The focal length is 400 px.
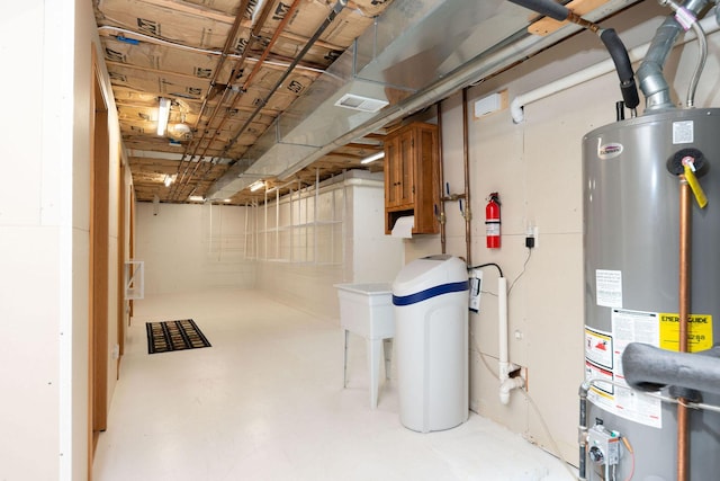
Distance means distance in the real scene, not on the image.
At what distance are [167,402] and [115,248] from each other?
136 centimetres

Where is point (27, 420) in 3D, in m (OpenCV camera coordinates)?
(-1.21, 0.65, 1.45)

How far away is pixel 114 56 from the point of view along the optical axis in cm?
275

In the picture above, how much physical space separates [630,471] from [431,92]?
6.90 ft

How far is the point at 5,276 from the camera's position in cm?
143

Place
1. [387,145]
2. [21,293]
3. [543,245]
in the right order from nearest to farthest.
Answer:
[21,293] → [543,245] → [387,145]

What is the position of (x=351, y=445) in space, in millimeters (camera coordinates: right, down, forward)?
(-52, 1264, 2467)

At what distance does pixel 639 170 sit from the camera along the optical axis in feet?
4.26

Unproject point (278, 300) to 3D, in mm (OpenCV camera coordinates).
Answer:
(-1839, 1344, 9008)

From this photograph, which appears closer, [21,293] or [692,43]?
[21,293]

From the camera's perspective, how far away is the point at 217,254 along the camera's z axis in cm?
1102

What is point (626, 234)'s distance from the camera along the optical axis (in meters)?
1.34

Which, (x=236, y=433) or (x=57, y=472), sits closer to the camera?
(x=57, y=472)

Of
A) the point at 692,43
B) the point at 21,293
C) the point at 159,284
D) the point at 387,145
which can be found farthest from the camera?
the point at 159,284

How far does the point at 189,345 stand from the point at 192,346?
0.09 meters

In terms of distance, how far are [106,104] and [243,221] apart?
887 centimetres

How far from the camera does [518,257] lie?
2561mm

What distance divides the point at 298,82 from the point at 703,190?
8.90 feet

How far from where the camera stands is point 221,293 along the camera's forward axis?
1018 cm

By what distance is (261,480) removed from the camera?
6.89ft

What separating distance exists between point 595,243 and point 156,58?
2924 mm

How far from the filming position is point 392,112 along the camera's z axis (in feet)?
9.41

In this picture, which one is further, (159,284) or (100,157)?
(159,284)
